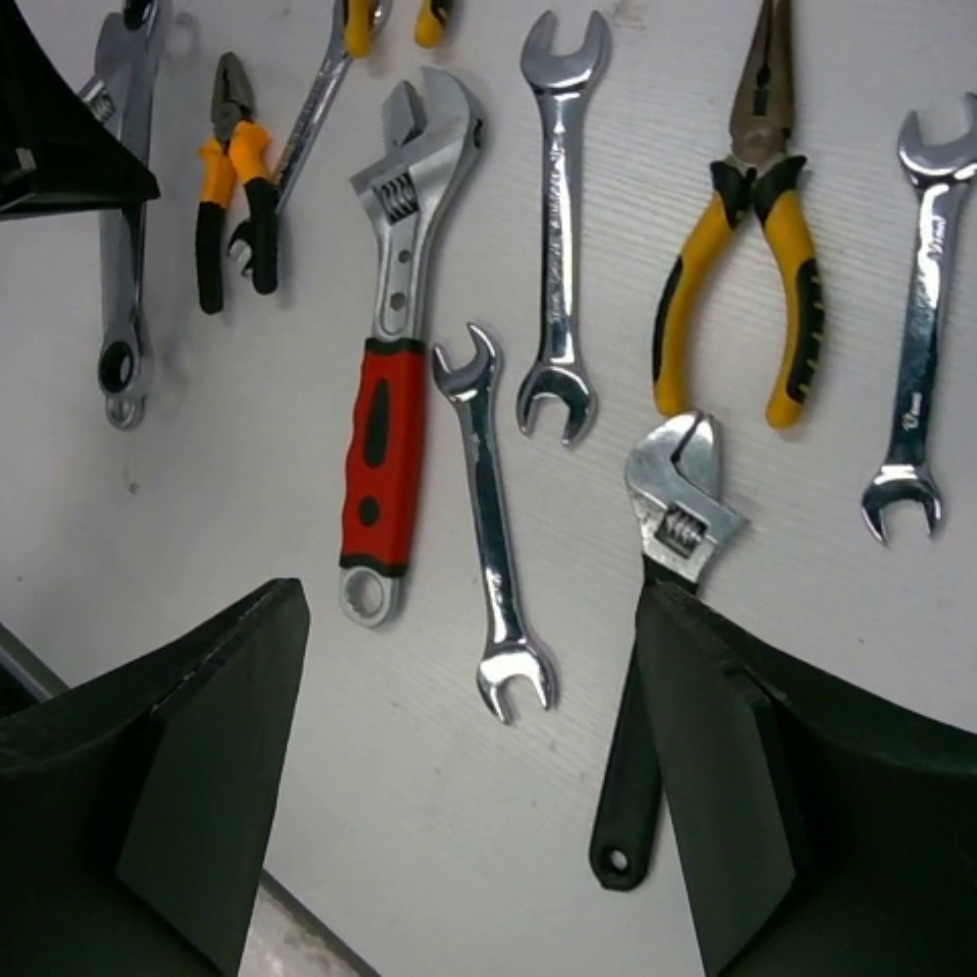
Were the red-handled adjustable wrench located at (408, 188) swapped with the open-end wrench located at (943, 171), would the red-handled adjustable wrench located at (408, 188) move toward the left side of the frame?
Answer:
no
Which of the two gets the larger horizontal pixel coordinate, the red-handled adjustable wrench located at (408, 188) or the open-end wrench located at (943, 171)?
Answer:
the open-end wrench
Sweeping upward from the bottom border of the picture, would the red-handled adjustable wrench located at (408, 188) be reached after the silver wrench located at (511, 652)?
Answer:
yes
